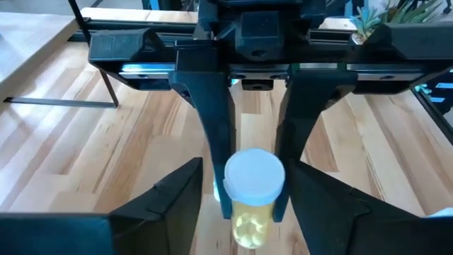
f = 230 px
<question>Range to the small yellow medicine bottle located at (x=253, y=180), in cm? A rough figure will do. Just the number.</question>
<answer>9</answer>
